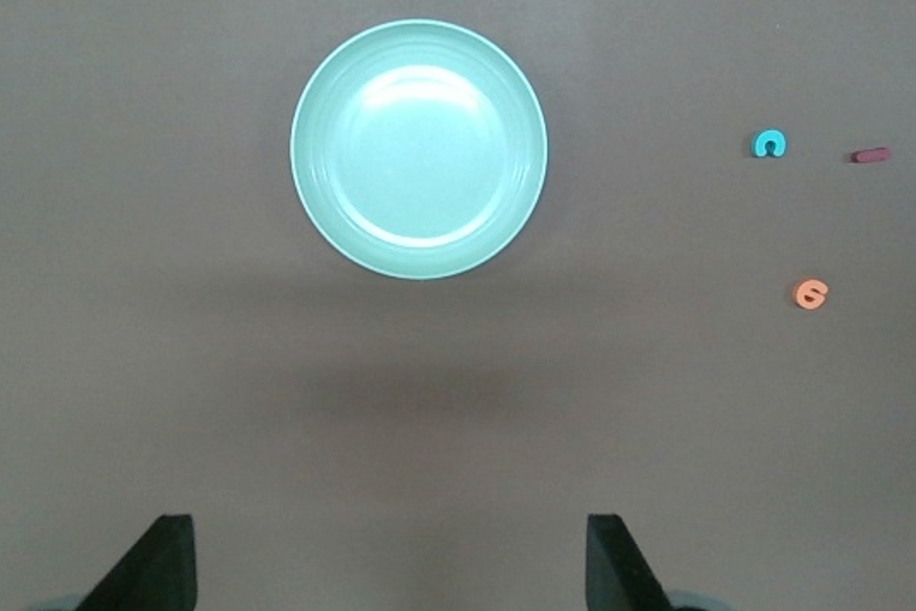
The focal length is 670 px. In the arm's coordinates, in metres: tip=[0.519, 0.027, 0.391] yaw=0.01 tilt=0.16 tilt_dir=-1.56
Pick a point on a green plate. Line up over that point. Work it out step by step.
Green plate: at (419, 131)
Going straight down, the gripper lands at: (420, 237)
Gap right in the picture ≈ 0.001 m
Gap up in the picture ≈ 0.085 m
Picture right, in the arm's axes = (cos(yaw), sin(yaw)) = (cos(0.01), sin(0.01)) = (1.000, 0.010)
Picture up, in the arm's axes = (-sin(yaw), cos(yaw)) = (-0.010, 1.000)
Move = gap right · picture right + gap up · picture up = 0.001 · (1.000, 0.010) + 0.085 · (-0.010, 1.000) = (0.000, 0.085) m
Target = tip + move = (0.519, 0.027) + (0.000, 0.085) = (0.519, 0.112) m
Length of the move = √(0.000² + 0.085²) = 0.085 m
Lined up before the move (within 0.02 m)? 0.085 ≥ 0.02, so no
